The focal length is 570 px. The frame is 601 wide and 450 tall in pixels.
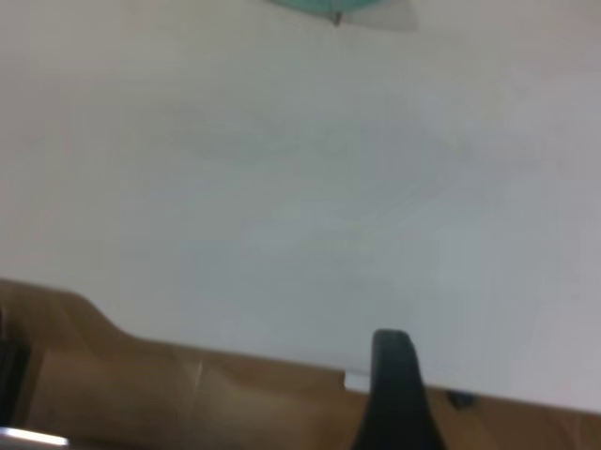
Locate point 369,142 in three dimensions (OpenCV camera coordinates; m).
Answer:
(0.058, -0.068, 0.449)

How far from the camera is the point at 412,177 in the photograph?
17.41 inches

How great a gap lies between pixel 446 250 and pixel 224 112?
0.201 m

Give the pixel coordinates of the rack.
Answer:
[336,17]

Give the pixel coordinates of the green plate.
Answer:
(305, 5)

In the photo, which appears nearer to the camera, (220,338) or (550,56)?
(220,338)

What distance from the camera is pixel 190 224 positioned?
425 mm

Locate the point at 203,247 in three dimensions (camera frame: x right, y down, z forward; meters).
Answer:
(-0.068, 0.013, 0.421)

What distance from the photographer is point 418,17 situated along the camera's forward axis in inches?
18.91

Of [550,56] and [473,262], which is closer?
[473,262]

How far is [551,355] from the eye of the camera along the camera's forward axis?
0.409 meters

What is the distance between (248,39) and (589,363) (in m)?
0.356

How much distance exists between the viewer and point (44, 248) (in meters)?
0.416

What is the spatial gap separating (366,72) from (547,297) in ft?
0.729

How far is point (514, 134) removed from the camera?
456 millimetres

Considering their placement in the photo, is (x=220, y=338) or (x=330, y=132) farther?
(x=330, y=132)

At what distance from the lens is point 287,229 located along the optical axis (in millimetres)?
427

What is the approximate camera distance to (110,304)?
0.407 meters

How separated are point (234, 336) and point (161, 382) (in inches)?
38.00
